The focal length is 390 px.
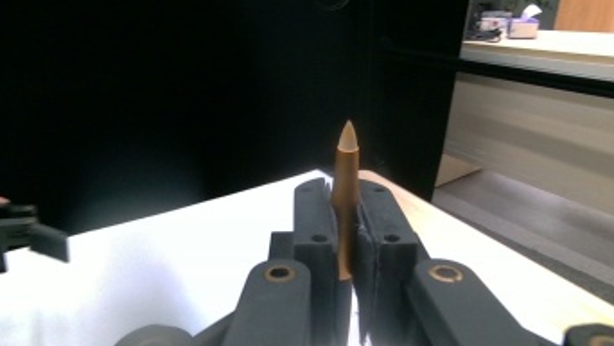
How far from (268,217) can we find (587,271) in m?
1.35

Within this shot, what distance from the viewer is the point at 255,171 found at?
1.41m

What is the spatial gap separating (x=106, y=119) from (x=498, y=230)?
1.51 metres

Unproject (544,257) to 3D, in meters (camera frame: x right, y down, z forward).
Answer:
(0.887, 0.315, 1.436)

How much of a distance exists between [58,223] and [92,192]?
0.419ft

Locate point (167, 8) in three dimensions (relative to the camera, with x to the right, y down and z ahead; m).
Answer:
(-0.392, -0.466, 1.109)

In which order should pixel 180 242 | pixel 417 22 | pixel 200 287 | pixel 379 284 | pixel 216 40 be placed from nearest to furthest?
pixel 379 284 → pixel 200 287 → pixel 180 242 → pixel 216 40 → pixel 417 22

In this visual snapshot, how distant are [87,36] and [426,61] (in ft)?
3.26

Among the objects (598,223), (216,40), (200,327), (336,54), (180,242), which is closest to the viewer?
(200,327)

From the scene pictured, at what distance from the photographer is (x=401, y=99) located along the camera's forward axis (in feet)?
4.65

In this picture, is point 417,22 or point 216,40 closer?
point 216,40

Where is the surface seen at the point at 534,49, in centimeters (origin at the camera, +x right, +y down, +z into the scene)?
(74.3, -40.4, 128.7)

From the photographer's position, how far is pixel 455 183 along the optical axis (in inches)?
79.10

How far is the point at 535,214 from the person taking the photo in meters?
1.71

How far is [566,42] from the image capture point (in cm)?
143.7

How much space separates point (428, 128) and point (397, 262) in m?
1.36

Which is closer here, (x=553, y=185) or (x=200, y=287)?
(x=200, y=287)

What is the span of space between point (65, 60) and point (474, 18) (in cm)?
162.3

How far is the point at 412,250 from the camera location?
0.251ft

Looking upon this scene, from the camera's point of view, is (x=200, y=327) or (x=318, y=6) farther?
(x=318, y=6)

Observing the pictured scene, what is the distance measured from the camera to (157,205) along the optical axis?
124.6 cm

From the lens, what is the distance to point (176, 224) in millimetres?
533

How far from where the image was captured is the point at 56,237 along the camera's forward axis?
1.019ft
